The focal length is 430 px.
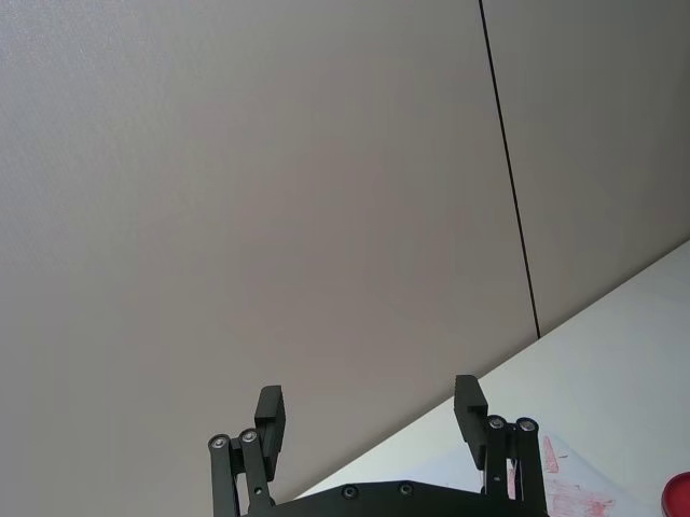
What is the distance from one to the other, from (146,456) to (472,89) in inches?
17.66

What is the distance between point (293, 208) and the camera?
14.45 inches

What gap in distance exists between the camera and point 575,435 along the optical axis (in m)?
0.370

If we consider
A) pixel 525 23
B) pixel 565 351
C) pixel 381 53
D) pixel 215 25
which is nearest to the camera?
pixel 215 25

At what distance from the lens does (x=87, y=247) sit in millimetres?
304

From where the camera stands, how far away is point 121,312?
0.319 meters

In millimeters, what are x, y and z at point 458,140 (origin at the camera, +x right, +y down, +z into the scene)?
(114, -114, 432)

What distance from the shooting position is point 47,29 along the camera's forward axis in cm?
27.7

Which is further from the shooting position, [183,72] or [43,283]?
[183,72]

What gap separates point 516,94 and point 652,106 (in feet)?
0.777

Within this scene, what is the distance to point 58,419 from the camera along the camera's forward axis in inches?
12.19

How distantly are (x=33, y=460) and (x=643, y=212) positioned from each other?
71.8 cm

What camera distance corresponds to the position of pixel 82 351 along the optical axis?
0.311 meters

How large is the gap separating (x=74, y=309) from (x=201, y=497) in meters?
0.190

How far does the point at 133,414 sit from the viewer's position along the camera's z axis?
1.088 ft

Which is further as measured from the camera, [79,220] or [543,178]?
[543,178]

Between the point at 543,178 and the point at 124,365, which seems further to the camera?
the point at 543,178

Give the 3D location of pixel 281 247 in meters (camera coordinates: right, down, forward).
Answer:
(-0.056, -0.004, 0.367)

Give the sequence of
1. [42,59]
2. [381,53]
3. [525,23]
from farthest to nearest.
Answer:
[525,23]
[381,53]
[42,59]

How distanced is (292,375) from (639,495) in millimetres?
281

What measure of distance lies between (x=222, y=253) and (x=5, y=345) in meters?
0.158

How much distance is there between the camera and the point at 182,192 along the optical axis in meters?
0.327

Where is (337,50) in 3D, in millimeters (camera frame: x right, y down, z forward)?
(-8, -174, 365)
